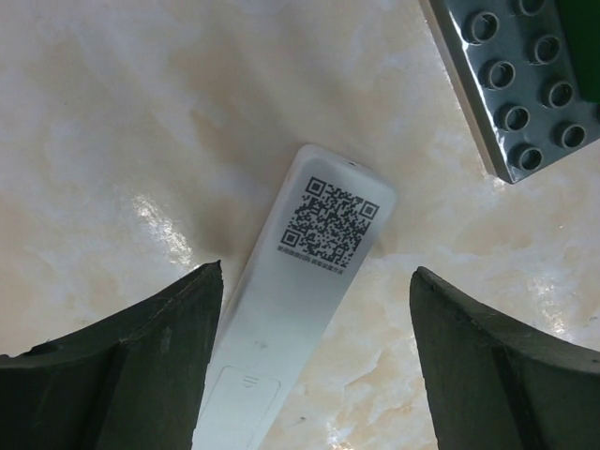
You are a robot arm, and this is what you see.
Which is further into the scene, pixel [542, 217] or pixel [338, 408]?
Pixel [338, 408], it's more distant.
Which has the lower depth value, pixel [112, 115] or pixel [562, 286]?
Closer: pixel [112, 115]
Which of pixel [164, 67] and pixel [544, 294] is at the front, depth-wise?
The closer one is pixel [164, 67].
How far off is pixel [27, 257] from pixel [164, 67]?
Roughly 9.2 cm in a straight line.
